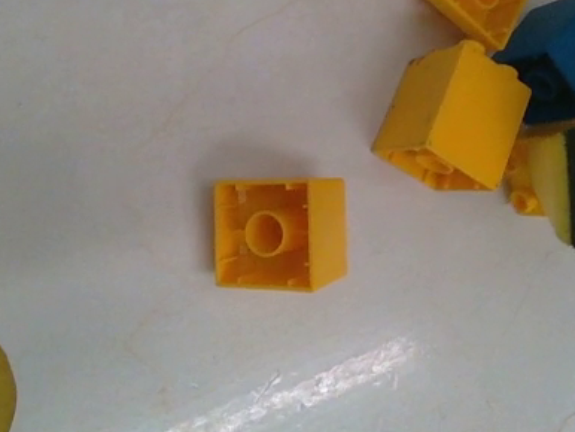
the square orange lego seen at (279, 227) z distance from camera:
173 millimetres
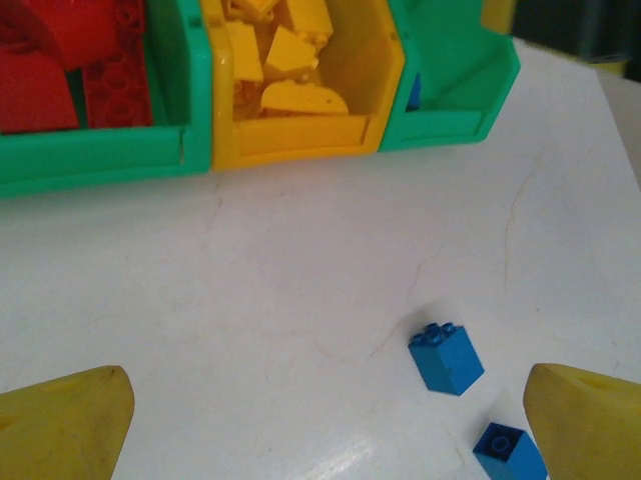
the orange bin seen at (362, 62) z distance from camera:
263 millimetres
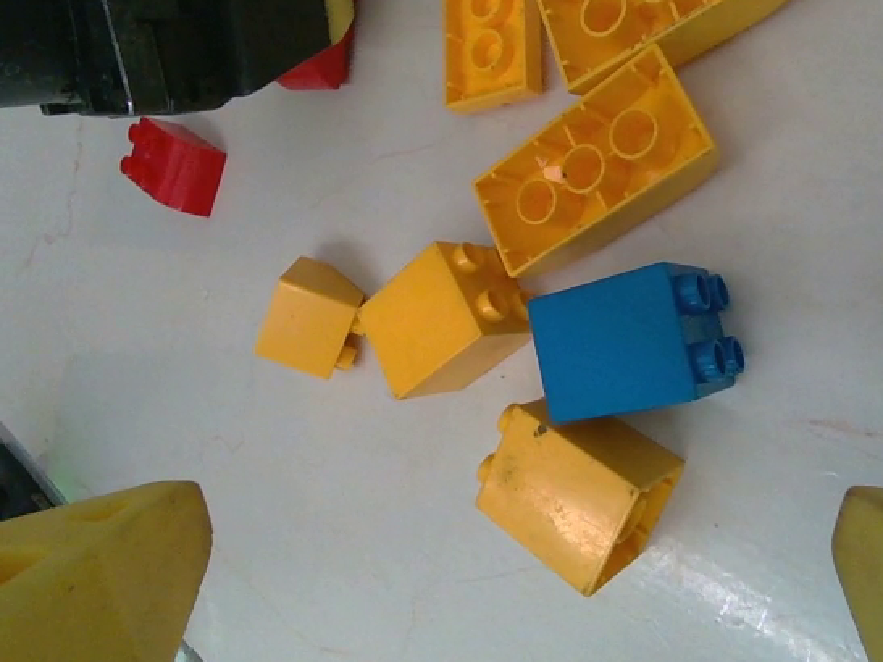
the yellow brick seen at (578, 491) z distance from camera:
153 millimetres
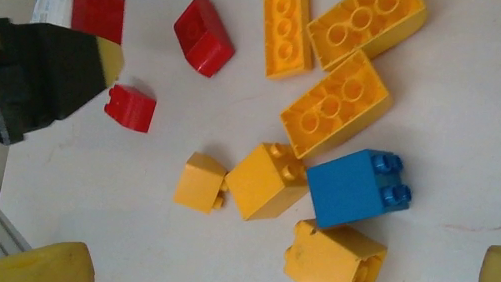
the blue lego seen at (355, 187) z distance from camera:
192 millimetres
